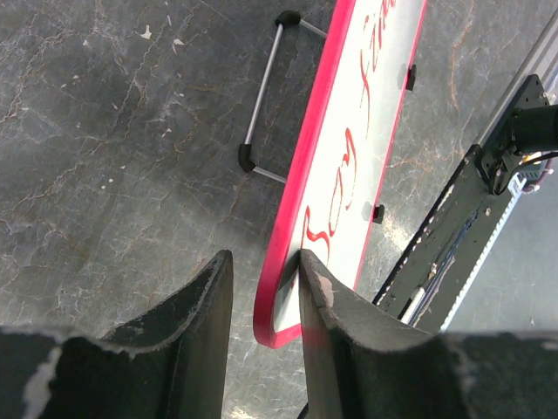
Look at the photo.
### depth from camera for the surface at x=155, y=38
29.4 centimetres.

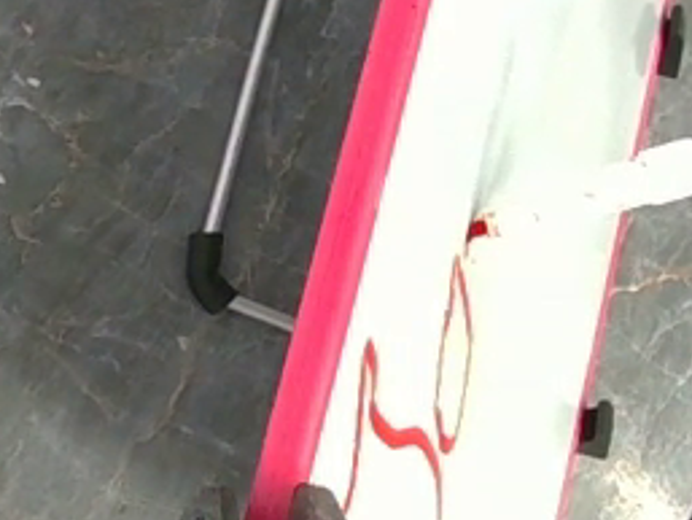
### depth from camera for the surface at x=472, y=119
20.3 centimetres.

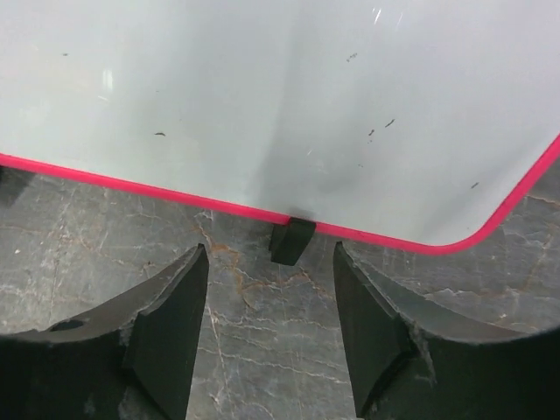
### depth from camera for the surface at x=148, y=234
20.1 centimetres.

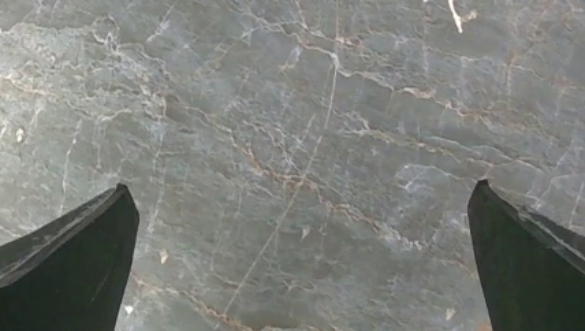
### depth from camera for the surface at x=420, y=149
25.3 centimetres.

